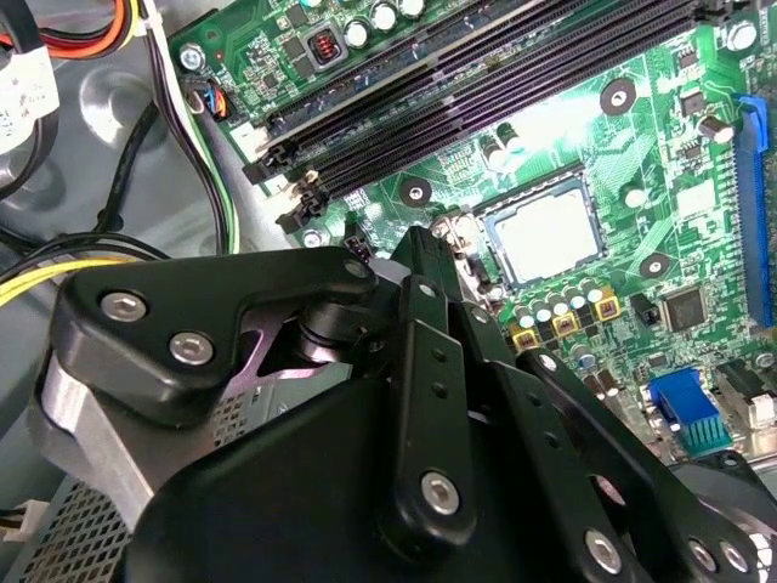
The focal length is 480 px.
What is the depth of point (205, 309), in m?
0.08
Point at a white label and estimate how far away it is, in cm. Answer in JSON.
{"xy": [28, 84], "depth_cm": 9.0}
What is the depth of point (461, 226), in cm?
18.2
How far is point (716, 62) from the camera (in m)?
0.15
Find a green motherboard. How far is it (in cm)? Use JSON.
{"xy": [597, 219], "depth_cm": 18.2}
